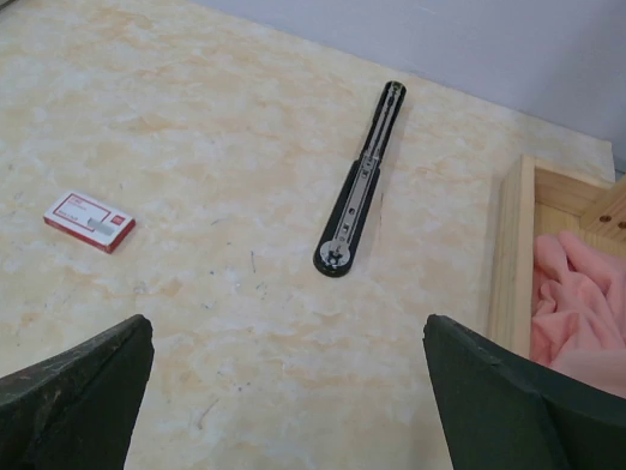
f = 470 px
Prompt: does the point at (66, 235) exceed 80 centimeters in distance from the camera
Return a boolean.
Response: false

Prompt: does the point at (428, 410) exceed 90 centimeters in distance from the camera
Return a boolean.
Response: false

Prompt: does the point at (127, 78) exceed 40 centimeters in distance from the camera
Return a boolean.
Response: true

